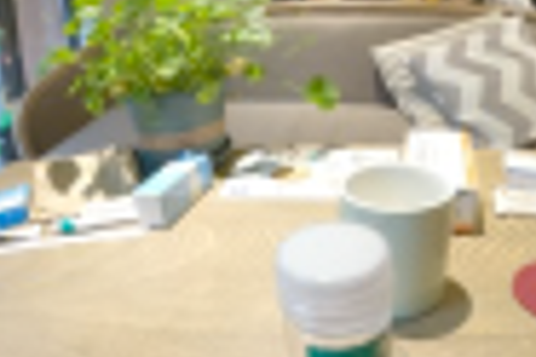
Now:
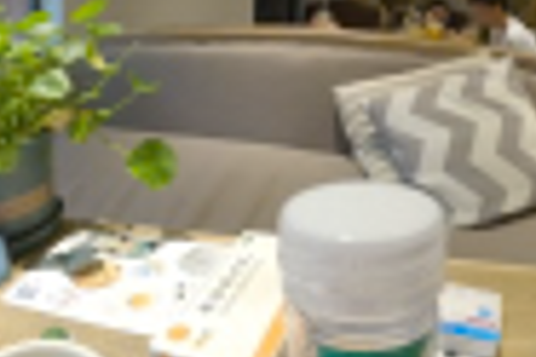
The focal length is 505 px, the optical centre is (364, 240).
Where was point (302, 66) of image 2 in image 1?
[341, 32]
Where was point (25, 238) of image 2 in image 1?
[214, 158]
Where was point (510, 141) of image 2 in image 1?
[529, 82]
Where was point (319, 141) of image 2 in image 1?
[361, 94]
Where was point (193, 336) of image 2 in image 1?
hidden
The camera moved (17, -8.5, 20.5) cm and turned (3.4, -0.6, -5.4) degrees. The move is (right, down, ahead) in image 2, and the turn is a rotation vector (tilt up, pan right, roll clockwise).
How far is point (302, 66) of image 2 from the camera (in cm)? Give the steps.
In image 1: (341, 32)
Lens distortion: too large to triangulate
Estimated depth ~ 131.2 cm
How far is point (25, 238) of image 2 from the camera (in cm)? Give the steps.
In image 1: (214, 158)
Lens distortion: too large to triangulate
Estimated depth ~ 43.4 cm
